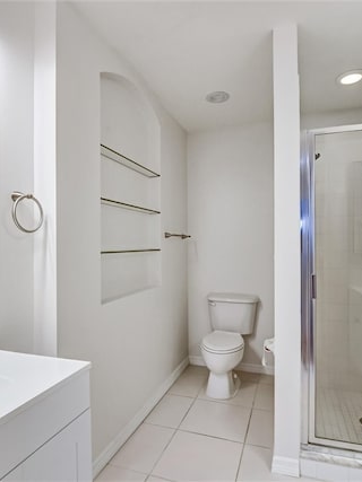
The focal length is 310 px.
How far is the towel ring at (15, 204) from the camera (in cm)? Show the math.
Edge pixels: (27, 193), (27, 233)
Physical span: about 17.5 cm
Span in the image = 233 - 193 = 40 px
Distance = focal length * physical span / span in the image = 310 * 17.5 / 40 = 135.6 cm
